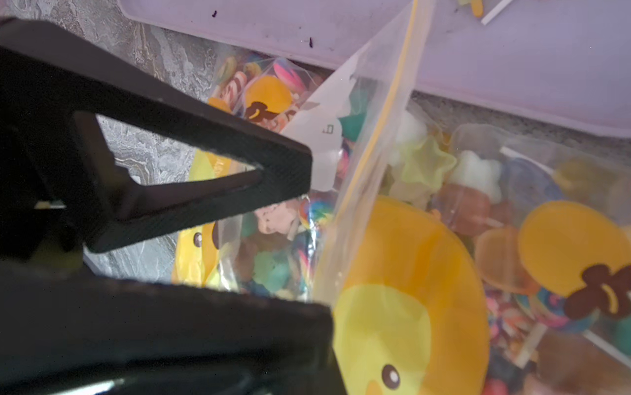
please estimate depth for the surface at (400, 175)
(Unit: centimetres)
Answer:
14.0
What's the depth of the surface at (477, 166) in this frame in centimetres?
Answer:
14.2
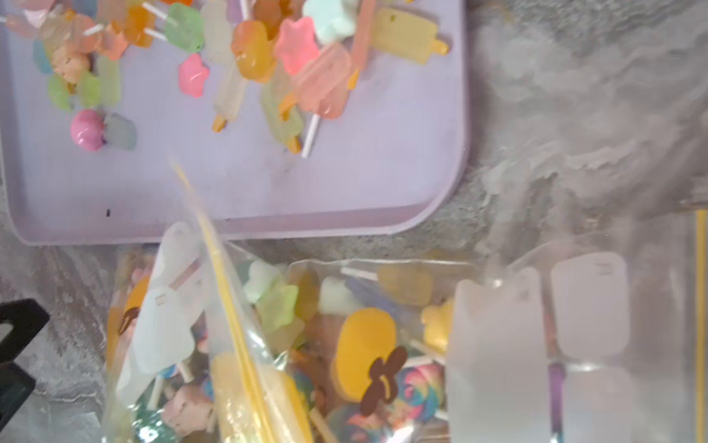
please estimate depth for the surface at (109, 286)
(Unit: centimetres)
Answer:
31.5
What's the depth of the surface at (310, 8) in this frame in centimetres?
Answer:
17.2
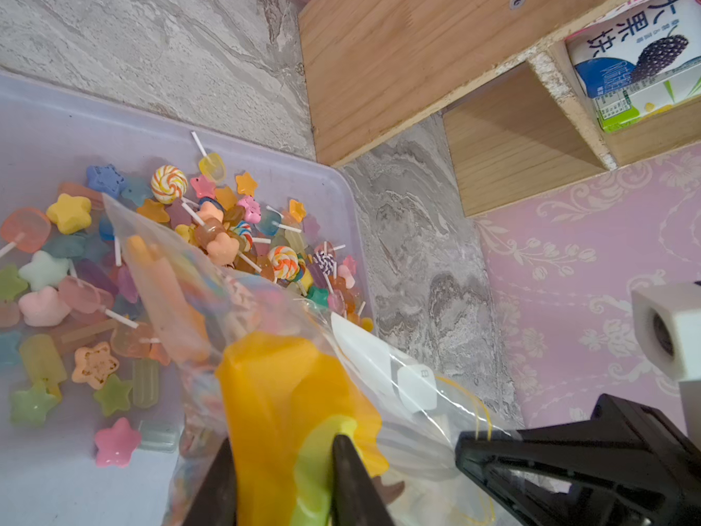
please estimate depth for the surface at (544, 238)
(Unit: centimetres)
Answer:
72.5
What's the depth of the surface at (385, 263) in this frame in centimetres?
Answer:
45.6
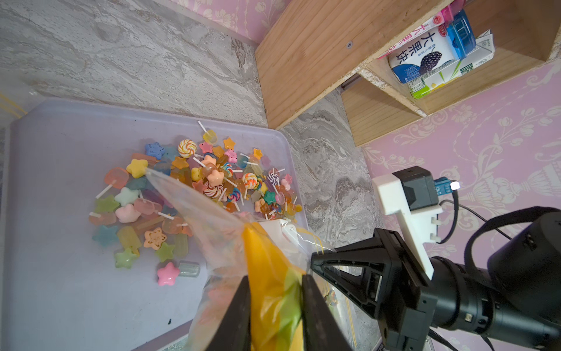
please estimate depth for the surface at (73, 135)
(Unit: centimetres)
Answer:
22.1
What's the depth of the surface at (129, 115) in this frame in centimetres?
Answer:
26.1
